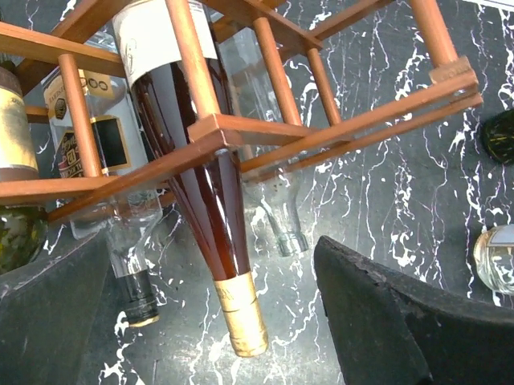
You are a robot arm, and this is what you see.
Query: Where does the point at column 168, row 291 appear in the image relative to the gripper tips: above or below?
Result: below
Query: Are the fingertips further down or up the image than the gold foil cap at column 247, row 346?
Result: up
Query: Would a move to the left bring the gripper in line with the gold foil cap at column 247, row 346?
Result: no
